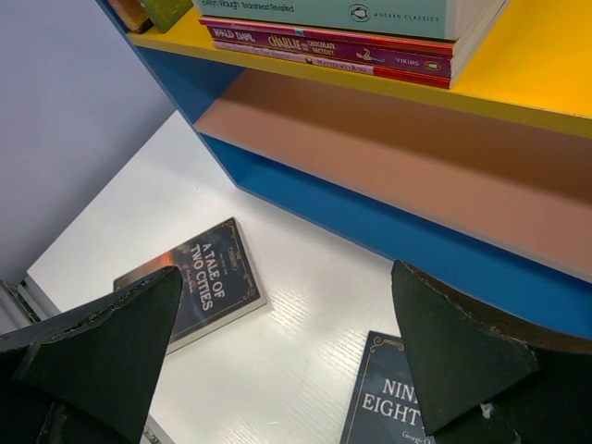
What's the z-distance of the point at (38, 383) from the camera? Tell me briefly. I'd say 2.6 inches.
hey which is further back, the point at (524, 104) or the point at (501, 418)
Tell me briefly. I think the point at (524, 104).
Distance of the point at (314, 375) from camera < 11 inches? No
